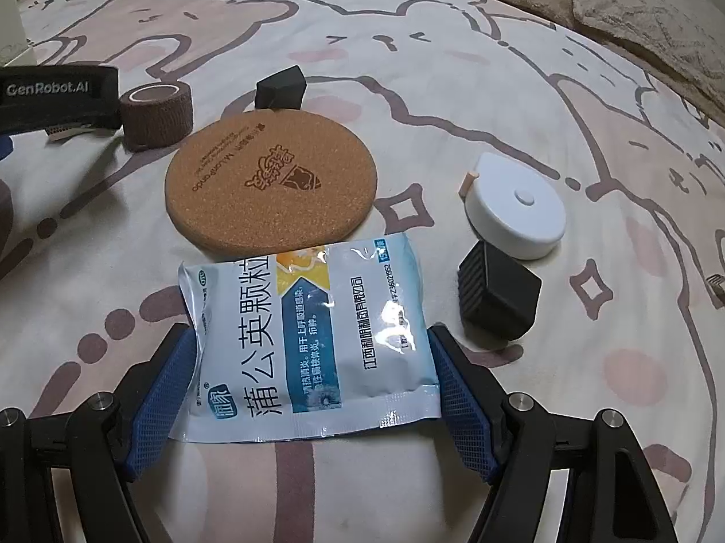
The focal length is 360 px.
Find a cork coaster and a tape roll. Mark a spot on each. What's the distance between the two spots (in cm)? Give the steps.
Cork coaster: pixel (260, 181), depth ≈ 14.9 cm
Tape roll: pixel (155, 111), depth ≈ 16.4 cm
Gap across the image ≈ 7.3 cm
Depth gap = 16.4 − 14.9 = 1.5 cm
Straight-line distance = √(gap across the image² + depth gap²) = √(7.3² + 1.5²) = 7.5 cm
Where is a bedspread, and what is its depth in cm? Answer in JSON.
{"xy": [439, 74], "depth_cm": 24.0}
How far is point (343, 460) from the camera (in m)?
0.090
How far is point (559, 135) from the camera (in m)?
0.205
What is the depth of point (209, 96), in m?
0.215
